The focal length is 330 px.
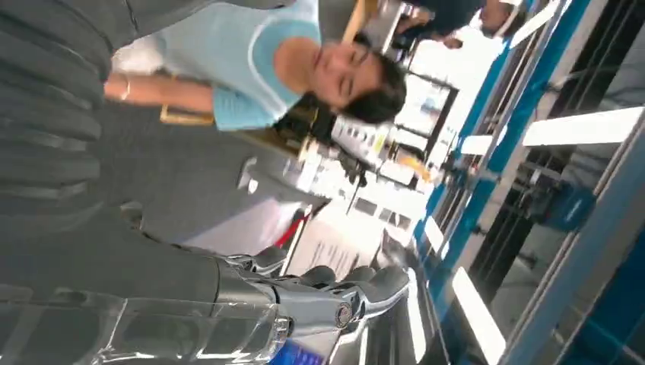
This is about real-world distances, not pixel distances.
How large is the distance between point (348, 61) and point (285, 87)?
0.210m

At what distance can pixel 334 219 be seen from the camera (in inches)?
290.59

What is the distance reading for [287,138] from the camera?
219.3 centimetres

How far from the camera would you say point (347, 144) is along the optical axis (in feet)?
6.685

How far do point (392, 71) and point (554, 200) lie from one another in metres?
1.458

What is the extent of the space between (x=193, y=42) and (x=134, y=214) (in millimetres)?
1553

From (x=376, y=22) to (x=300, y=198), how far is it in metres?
1.786

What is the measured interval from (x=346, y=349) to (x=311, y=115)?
649.6 cm

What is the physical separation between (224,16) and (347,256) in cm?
679.1

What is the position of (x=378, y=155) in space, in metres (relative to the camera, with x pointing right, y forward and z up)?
(0.343, 2.045, 0.184)

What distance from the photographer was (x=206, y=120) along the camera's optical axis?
2.391 m

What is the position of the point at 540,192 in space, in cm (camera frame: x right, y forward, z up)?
(114.1, 171.3, -3.6)

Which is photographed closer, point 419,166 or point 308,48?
point 308,48

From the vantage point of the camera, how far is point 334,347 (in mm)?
7187

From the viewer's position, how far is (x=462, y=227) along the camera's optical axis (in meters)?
4.109

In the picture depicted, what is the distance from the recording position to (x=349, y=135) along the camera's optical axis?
6.677 feet

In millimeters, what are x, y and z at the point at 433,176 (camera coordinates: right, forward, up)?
(638, 1892, 52)

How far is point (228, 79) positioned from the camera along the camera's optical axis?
83.1cm

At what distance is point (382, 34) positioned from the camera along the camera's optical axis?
8.748 feet

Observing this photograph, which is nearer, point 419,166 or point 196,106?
point 196,106
